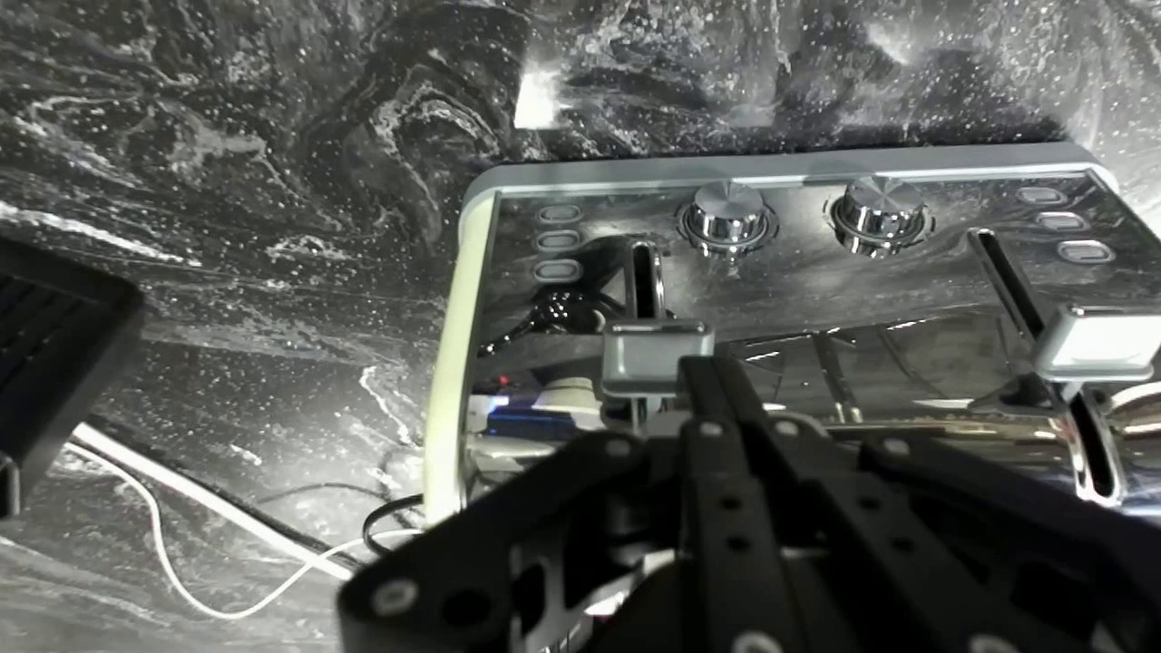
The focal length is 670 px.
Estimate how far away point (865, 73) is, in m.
0.269
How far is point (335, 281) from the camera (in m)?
0.341
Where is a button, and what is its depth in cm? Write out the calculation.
Position in the image: (1090, 252)
Edges: (1058, 252), (1113, 252)
Apparent span = 1113 - 1058 = 55 px
Physical span ≈ 1.8 cm
Depth = focal length * physical span / apparent span = 670 * 1.8 / 55 = 21.9 cm
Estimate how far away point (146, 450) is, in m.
0.443
